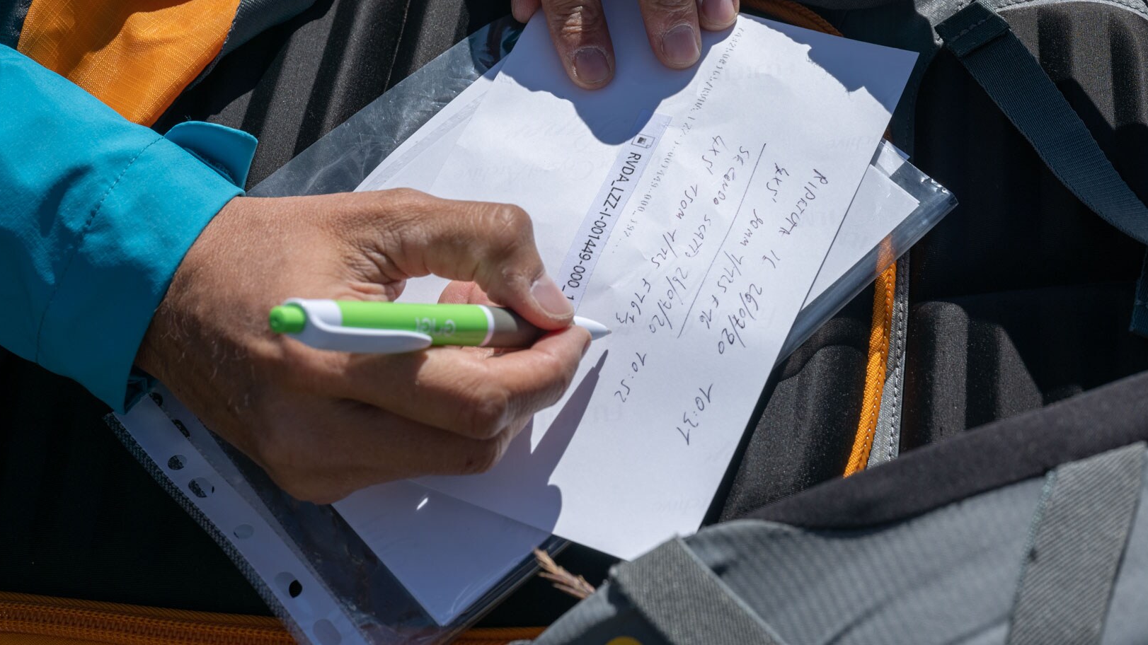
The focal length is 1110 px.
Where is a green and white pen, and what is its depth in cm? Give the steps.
Pixel: (405, 326)
Opposite edges: (269, 321), (609, 332)
Span in the image = √((609 − 269)² + (332 − 321)²) = 340 px
Real span ≈ 10.3 cm
Distance = focal length × real span ÷ span in the image = 1110 × 10.3 ÷ 340 = 33.6 cm
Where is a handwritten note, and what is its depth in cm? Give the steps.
Pixel: (668, 253)
Opposite edges: (578, 538), (742, 21)
Span in the image = √((742 − 578)² + (538 − 21)²) = 542 px
Real span ≈ 21.5 cm
Distance = focal length × real span ÷ span in the image = 1110 × 21.5 ÷ 542 = 44.0 cm
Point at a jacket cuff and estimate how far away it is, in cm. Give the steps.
Pixel: (138, 253)
Opposite edges: (65, 373), (214, 125)
Span in the image = √((214 − 65)² + (373 − 125)²) = 289 px
Real span ≈ 10.1 cm
Distance = focal length × real span ÷ span in the image = 1110 × 10.1 ÷ 289 = 38.8 cm
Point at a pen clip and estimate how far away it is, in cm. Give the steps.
Pixel: (356, 336)
Opposite edges: (288, 334), (430, 345)
Span in the image = √((430 − 288)² + (345 − 334)²) = 142 px
Real span ≈ 4.2 cm
Distance = focal length × real span ÷ span in the image = 1110 × 4.2 ÷ 142 = 32.8 cm
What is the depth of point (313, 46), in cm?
49.5
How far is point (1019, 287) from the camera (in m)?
0.443
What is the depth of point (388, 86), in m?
0.489
